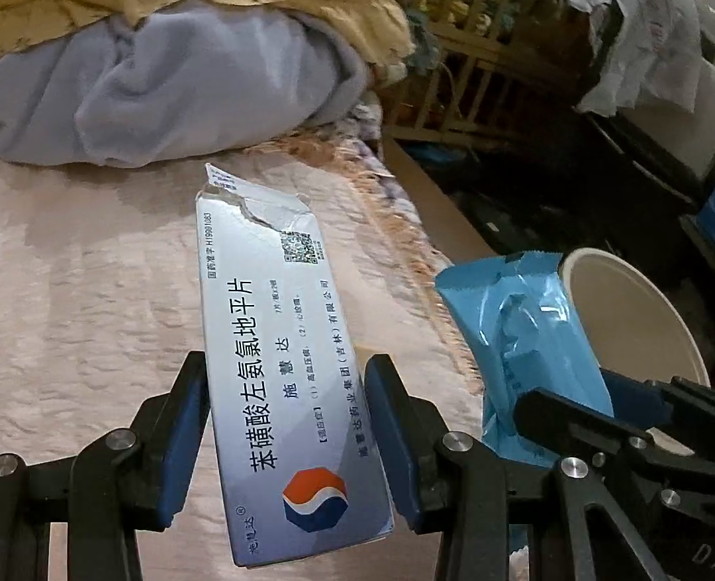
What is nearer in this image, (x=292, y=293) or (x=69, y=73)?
(x=292, y=293)

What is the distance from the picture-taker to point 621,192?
3.898 ft

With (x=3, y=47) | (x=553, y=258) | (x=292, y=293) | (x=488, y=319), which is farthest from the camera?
(x=3, y=47)

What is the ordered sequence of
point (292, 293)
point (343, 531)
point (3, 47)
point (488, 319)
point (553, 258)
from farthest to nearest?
point (3, 47) → point (553, 258) → point (488, 319) → point (292, 293) → point (343, 531)

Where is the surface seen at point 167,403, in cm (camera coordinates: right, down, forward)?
(-4.5, 2.8, 8.8)

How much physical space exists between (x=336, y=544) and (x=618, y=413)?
0.129 meters

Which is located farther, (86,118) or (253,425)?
(86,118)

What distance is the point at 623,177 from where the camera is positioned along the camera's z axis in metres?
1.171

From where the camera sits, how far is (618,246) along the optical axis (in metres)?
1.274

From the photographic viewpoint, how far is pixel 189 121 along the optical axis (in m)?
0.274

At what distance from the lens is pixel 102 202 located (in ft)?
0.962

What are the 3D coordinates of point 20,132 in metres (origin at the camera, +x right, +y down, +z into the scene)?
(-0.301, -0.144, 0.256)

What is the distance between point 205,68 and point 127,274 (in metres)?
0.165

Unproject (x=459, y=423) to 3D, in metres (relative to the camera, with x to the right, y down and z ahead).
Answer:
(0.062, 0.078, 0.227)

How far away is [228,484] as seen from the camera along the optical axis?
9.1 cm

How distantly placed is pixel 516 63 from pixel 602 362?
90.8 cm

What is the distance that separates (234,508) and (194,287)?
19.9 cm

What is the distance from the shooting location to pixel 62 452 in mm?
169

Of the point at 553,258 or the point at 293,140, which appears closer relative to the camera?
the point at 553,258

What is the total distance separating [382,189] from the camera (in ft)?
1.168

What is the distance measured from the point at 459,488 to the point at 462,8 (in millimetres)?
1087

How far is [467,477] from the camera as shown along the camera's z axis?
7.3cm

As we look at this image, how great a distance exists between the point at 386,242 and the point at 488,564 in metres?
0.271
